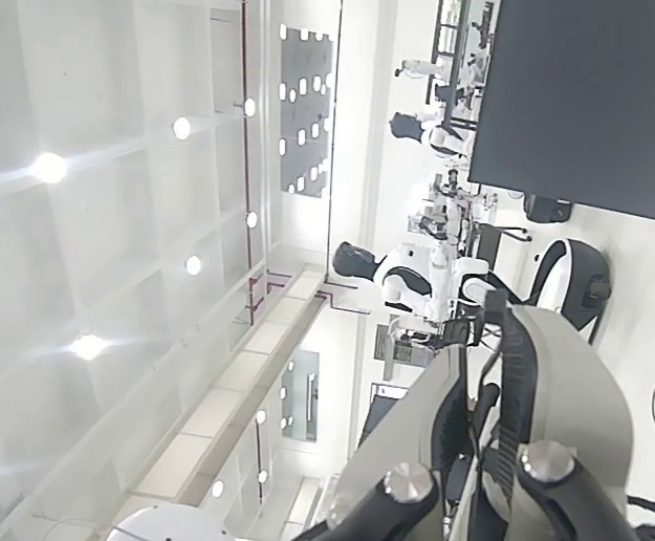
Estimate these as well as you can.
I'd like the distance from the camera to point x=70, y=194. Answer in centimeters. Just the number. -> 514.7
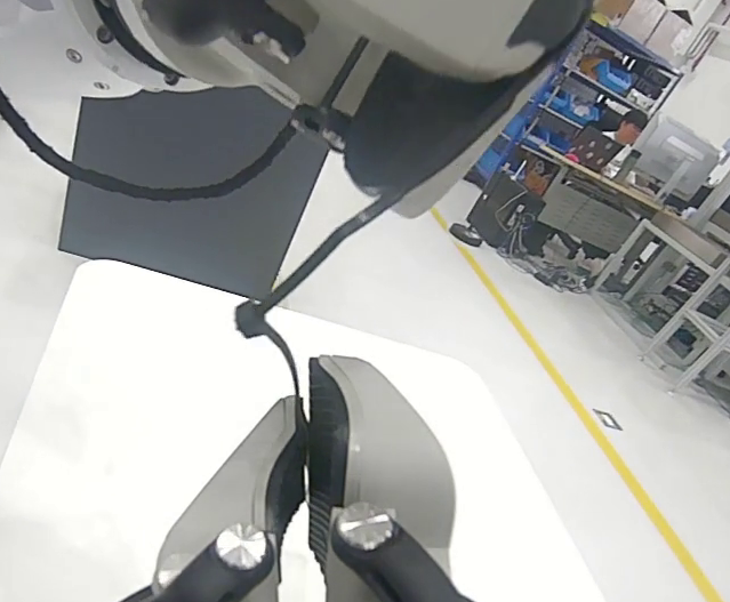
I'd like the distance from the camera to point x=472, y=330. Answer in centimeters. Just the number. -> 293.8
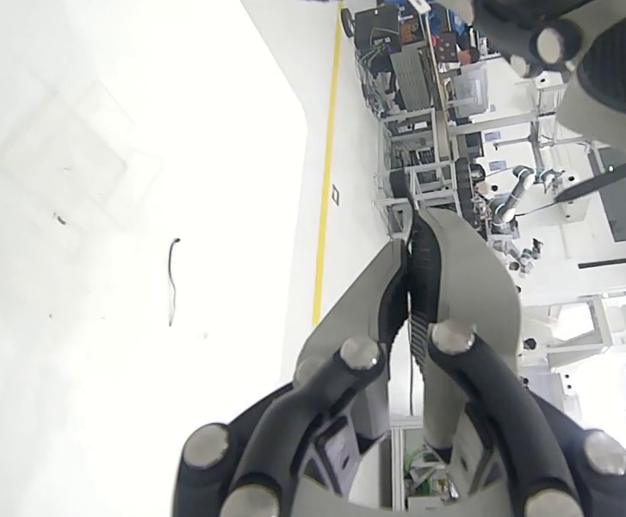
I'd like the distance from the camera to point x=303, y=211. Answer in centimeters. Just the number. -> 251.9
